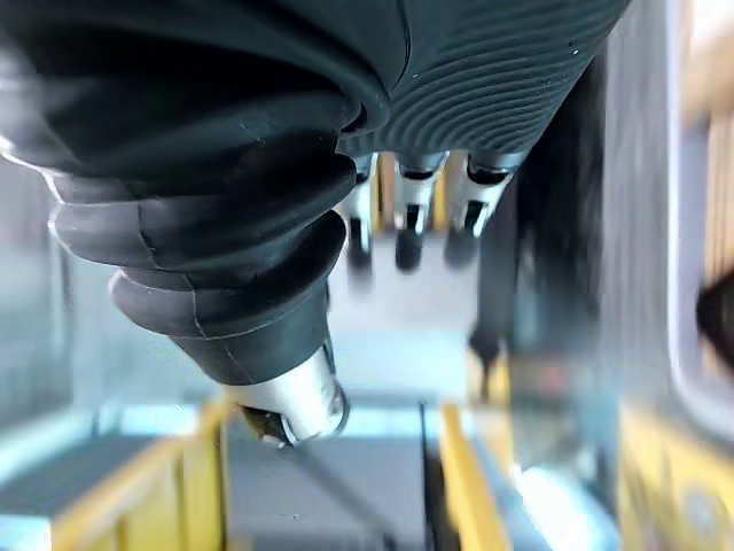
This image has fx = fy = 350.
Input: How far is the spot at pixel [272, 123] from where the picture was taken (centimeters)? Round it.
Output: 6
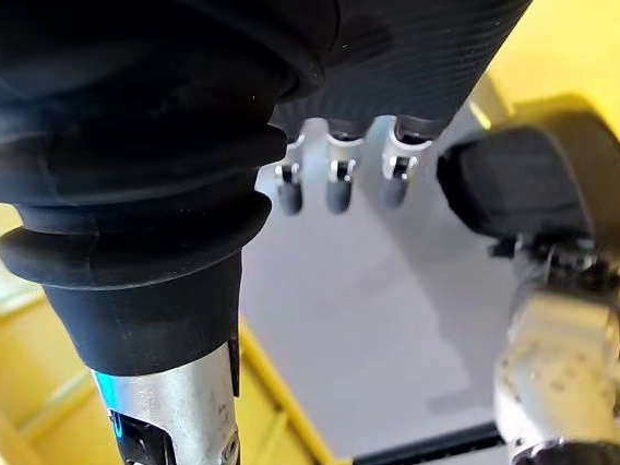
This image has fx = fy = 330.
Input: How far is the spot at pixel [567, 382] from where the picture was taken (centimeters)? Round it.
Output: 21
